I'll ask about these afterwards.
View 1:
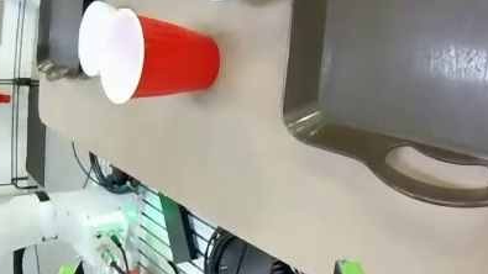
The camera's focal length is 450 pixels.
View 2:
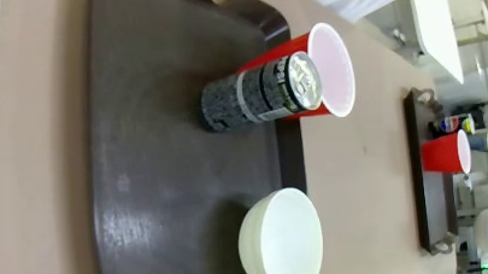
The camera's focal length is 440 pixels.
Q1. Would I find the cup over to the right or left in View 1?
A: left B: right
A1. A

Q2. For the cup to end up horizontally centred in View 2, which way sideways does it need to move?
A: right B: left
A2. B

